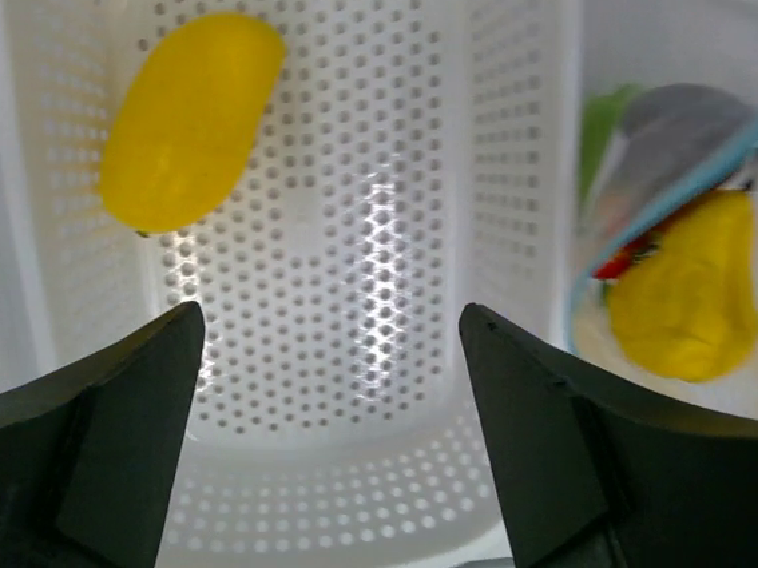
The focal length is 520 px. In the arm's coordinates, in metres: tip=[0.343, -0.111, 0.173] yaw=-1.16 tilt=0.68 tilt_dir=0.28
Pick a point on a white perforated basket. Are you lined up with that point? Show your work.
White perforated basket: at (401, 197)
Going straight down, the gripper lands at: (310, 231)
Offset right in the image ≈ 0.054 m
Offset up in the image ≈ 0.020 m
Image right, in the arm's axes = (cos(yaw), sin(yaw)) = (cos(-1.16), sin(-1.16)) = (0.399, -0.917)
Image up, in the arm's axes = (-sin(yaw), cos(yaw)) = (0.917, 0.399)
Move = offset right · image right + offset up · image up = 0.054 · (0.399, -0.917) + 0.020 · (0.917, 0.399) = (0.040, -0.042) m
New position = tip + move = (0.343, -0.111) + (0.040, -0.042) = (0.383, -0.153) m
Distance to move = √(0.040² + (-0.042)²) = 0.058 m
Lined up (within 0.02 m)? 0.058 ≥ 0.02, so no
